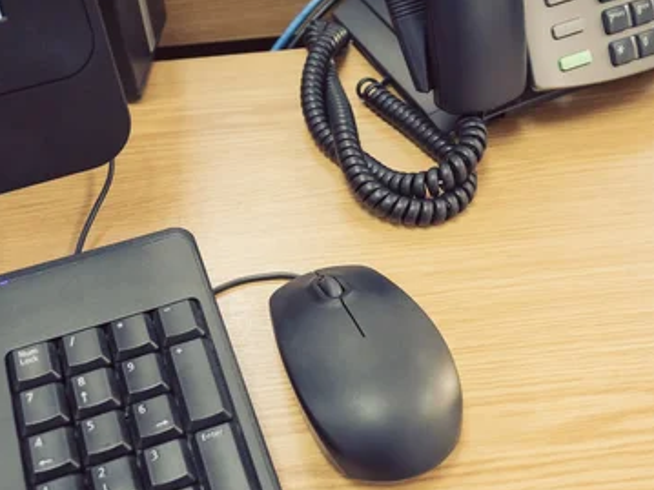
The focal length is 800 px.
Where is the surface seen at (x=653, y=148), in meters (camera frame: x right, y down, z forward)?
(0.20, -0.06, 0.48)

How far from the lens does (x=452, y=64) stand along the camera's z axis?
1.48ft

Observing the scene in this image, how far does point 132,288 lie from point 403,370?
13cm

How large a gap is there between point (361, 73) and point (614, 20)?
16cm

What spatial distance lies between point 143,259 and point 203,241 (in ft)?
0.20

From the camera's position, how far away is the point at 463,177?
0.45 m

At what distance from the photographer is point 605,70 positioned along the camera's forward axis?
0.49 m

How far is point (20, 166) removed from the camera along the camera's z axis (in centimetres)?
41

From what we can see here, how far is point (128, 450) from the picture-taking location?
12.7 inches

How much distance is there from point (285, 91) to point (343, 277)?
190 mm

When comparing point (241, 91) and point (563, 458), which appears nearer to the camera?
point (563, 458)

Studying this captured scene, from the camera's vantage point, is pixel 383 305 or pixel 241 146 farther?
pixel 241 146

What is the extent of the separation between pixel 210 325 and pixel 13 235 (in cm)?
16

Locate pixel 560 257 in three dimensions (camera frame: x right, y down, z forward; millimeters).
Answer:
(126, 7, 429)

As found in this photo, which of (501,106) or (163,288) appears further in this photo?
(501,106)

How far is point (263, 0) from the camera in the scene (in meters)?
0.64

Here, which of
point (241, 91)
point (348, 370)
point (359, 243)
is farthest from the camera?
point (241, 91)

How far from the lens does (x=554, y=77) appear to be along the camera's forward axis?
479 millimetres

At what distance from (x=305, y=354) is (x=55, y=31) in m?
0.18

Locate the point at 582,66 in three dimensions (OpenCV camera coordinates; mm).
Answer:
(155, -108, 482)

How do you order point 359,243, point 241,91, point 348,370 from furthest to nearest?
point 241,91 → point 359,243 → point 348,370

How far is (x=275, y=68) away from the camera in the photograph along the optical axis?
55 centimetres

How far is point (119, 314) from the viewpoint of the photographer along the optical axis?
0.37m
